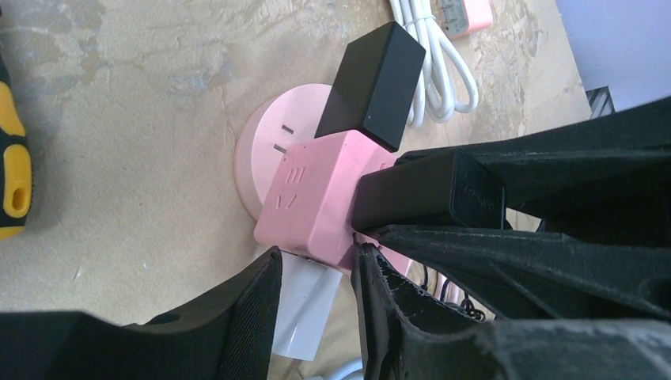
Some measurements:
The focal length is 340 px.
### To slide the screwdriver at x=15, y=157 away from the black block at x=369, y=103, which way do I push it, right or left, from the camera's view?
left

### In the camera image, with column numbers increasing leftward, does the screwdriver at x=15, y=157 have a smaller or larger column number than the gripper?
larger

